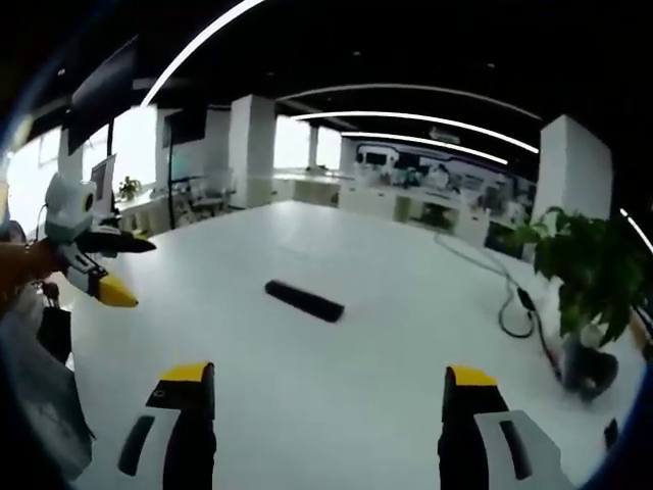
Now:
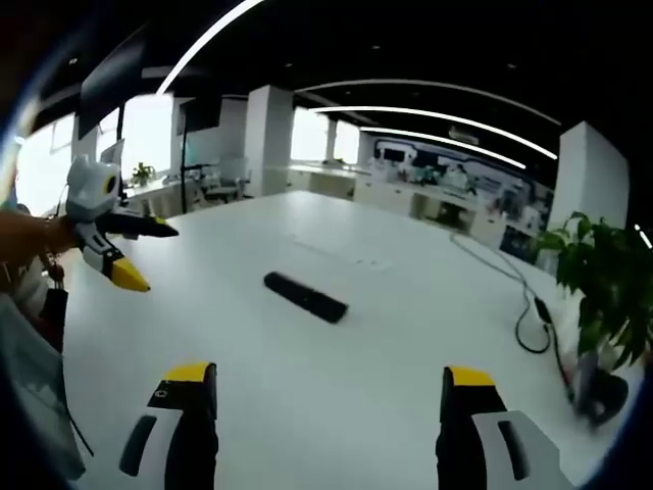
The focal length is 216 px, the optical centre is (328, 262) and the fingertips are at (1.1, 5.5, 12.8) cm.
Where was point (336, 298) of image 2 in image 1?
[333, 300]
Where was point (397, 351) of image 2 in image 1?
[392, 344]
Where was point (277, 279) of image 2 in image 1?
[276, 286]
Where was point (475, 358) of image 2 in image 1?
[465, 349]
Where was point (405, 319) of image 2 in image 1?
[397, 315]
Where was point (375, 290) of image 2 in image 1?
[368, 291]
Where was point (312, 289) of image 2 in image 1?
[310, 293]
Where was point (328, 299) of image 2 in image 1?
[325, 301]
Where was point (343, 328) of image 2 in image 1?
[340, 327]
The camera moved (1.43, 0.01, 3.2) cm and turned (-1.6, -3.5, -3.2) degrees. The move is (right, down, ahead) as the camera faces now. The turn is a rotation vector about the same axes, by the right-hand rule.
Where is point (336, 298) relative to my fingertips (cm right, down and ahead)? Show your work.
Same point in image 1: (333, 300)
Lens distortion: small
Without the rotation = (333, 300) rotated by (1.6, 3.5, 3.2) degrees = (344, 295)
Disparity in x = 344 - 336 = 8 px, too small to triangulate
Depth ≈ 35.1 cm
Right of the camera ≈ 1.4 cm
Down from the camera ≈ 6.0 cm
From the fingertips = (right, down, depth) - fingertips = (1.4, 6.0, 35.1) - (1.1, 5.5, 12.8) = (0.3, 0.5, 22.3) cm
If I closed now, would that point be between the fingertips? no
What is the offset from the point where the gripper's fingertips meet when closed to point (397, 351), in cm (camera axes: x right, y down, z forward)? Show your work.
Same point in image 1: (392, 344)
Lens distortion: small
Without the rotation = (392, 344) rotated by (1.6, 3.5, 3.2) degrees = (401, 343)
Disparity in y = 343 - 351 = -8 px, too small to triangulate
Depth ≈ 26.1 cm
Right of the camera ≈ 9.3 cm
Down from the camera ≈ 11.9 cm
From the fingertips = (right, down, depth) - fingertips = (9.3, 11.9, 26.1) - (1.1, 5.5, 12.8) = (8.2, 6.4, 13.3) cm
If I closed now, would that point be between the fingertips? no
